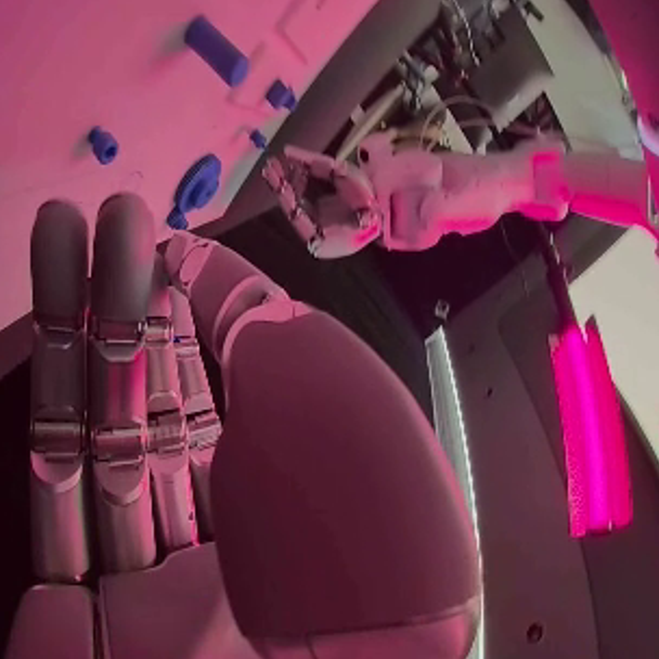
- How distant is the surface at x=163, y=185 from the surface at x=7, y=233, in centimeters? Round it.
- The distance is about 15 centimeters.
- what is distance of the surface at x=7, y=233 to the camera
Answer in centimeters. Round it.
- About 9 centimeters from the camera.
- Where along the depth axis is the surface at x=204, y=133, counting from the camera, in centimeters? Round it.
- 23 centimeters, roughly.
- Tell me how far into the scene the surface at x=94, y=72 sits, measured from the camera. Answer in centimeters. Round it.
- The surface at x=94, y=72 sits about 9 centimeters away.
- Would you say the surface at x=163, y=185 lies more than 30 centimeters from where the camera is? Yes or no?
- no
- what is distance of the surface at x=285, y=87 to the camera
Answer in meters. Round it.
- It's roughly 0.25 meters from the lens.
